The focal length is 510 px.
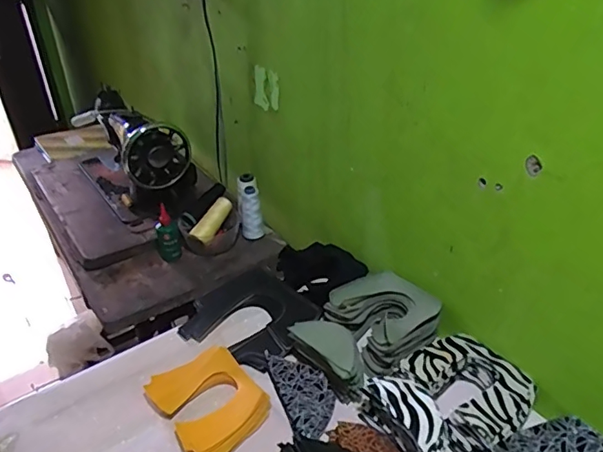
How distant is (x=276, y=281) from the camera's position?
899 millimetres

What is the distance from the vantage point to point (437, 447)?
0.589 m

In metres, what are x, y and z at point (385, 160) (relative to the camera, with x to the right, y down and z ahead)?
(0.135, -0.105, 0.812)

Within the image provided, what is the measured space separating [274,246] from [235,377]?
399 mm

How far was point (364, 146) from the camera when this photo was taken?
85.0 centimetres

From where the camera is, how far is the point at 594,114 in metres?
0.513

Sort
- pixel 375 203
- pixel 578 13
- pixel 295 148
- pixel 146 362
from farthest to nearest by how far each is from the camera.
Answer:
pixel 295 148 → pixel 375 203 → pixel 146 362 → pixel 578 13

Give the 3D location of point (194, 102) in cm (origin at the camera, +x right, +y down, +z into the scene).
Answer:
(-30.2, -34.8, 142.6)

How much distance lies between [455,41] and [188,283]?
0.633m

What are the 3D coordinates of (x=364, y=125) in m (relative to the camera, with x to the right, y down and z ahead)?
(0.103, -0.164, 0.831)

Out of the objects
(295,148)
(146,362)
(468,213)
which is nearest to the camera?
(468,213)

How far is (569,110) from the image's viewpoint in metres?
0.532

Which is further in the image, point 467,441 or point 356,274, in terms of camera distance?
point 356,274

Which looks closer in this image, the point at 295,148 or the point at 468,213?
the point at 468,213

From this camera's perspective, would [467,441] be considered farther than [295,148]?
No

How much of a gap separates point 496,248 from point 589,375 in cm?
18.9

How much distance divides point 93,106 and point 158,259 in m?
0.470

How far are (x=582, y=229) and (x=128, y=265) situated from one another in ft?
2.649

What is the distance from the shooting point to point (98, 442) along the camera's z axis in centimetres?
68.4

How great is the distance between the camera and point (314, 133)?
0.954 m

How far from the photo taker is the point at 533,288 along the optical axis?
64.9 centimetres

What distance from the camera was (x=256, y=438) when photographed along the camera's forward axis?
0.690m

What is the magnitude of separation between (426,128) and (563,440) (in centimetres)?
43.8
